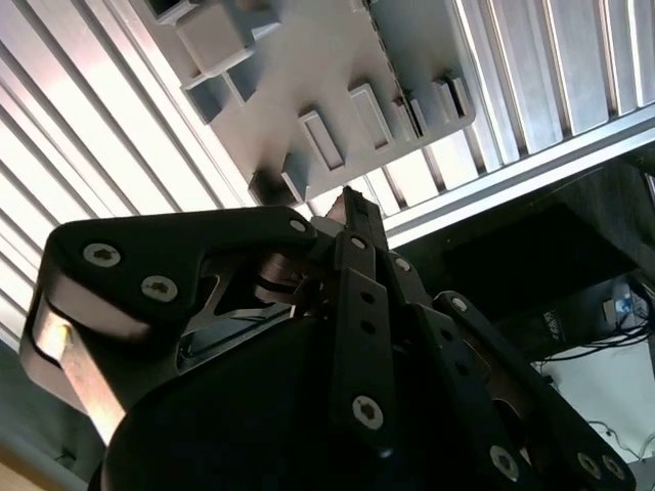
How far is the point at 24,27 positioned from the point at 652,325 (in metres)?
1.428

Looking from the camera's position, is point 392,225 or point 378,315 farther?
point 392,225

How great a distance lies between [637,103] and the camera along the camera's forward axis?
0.346 meters

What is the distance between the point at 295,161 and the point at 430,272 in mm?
1139

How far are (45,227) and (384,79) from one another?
1.180 feet

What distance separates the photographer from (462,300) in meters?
0.127

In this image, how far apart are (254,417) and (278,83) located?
1.020 feet

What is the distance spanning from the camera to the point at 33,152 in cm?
36.6

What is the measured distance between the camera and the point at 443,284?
4.724ft

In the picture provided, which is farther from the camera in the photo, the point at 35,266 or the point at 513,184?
the point at 35,266

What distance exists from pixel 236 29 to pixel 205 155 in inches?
7.70

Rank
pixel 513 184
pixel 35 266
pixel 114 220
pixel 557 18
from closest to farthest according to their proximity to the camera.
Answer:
pixel 114 220, pixel 557 18, pixel 513 184, pixel 35 266

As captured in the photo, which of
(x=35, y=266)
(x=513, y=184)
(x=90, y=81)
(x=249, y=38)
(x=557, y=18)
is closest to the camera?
(x=249, y=38)

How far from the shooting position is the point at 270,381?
73mm

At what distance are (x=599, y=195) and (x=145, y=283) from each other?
4.833ft

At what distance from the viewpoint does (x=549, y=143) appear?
0.365 metres

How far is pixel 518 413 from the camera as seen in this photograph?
0.098 metres

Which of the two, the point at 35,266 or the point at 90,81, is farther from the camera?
the point at 35,266

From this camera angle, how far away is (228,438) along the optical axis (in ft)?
0.198

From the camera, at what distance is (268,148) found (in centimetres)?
36.0

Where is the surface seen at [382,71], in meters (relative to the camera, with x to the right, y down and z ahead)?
(0.045, -0.138, 0.326)

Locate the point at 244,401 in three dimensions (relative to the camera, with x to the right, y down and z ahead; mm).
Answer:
(-14, 26, 67)

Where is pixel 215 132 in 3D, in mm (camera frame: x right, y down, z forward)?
(-97, -96, 353)
